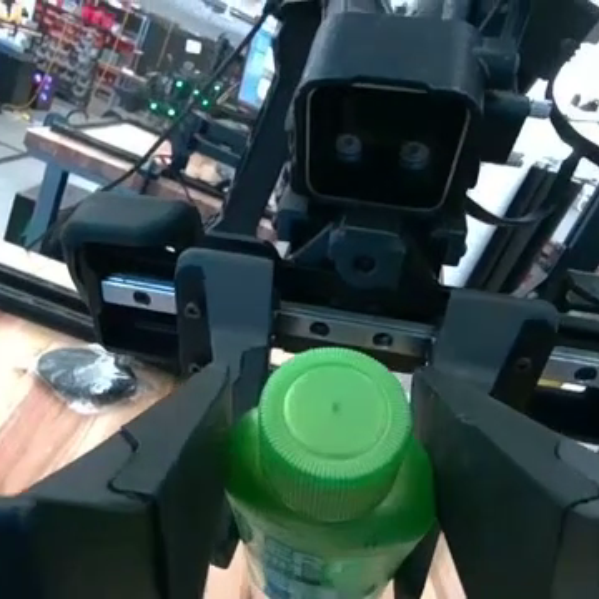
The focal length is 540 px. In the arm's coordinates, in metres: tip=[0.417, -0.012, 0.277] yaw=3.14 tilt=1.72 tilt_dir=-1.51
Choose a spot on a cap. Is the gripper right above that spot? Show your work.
Cap: pixel (336, 415)
Where the gripper would land: (252, 546)
Offset right in the image ≈ -0.003 m
Offset up in the image ≈ -0.028 m, after correcting for the viewing angle (in raw pixels, the point is above the landing spot)
Image right, in the arm's axes = (cos(yaw), sin(yaw)) = (cos(3.14), sin(3.14)) = (-1.000, 0.002)
Image up, in the arm's axes = (-sin(yaw), cos(yaw)) = (-0.002, -1.000)
Move = offset right × image right + offset up × image up = -0.003 × (-1.000, 0.002) + (-0.028) × (-0.002, -1.000) = (0.003, 0.028) m
Goal = tip + move = (0.417, -0.012) + (0.003, 0.028) = (0.420, 0.016) m
Length of the move = √(0.003² + 0.028²) = 0.028 m
Lined up (within 0.02 m)? 0.028 ≥ 0.02, so no
